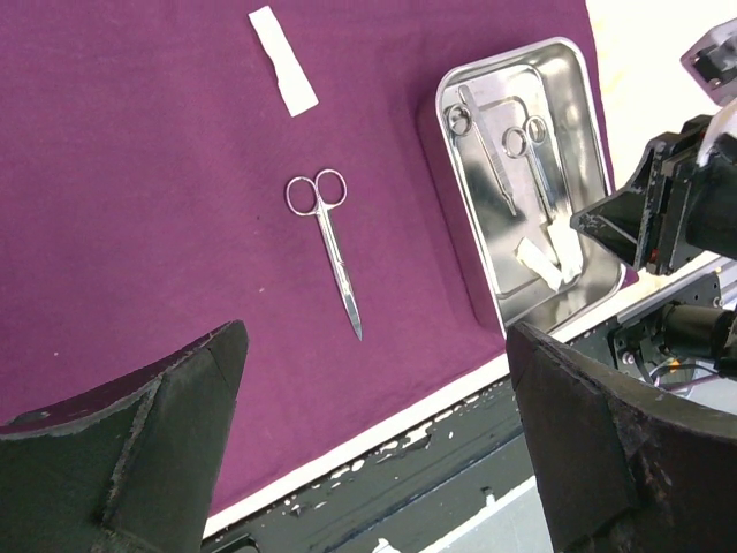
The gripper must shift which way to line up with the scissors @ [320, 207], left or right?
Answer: The scissors @ [320, 207] is positioned to the gripper's left.
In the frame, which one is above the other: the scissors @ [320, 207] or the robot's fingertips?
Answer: The scissors @ [320, 207] appears above the robot's fingertips in the frame.
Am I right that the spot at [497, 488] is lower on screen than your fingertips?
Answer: Yes.
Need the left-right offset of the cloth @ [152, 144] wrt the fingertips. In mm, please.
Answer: The side offset from the fingertips to the cloth @ [152, 144] works out to 149 millimetres to the left.
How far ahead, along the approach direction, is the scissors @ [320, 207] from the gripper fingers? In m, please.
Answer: In the gripper's forward direction, the gap from the tips to the scissors @ [320, 207] measures 0.181 metres.
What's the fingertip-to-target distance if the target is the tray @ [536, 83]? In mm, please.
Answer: The distance separating the tray @ [536, 83] from the fingertips is 368 millimetres.
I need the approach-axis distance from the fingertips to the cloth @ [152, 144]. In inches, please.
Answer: Depth-wise, along the approach, the cloth @ [152, 144] lies in front of the fingers by 6.8 inches.
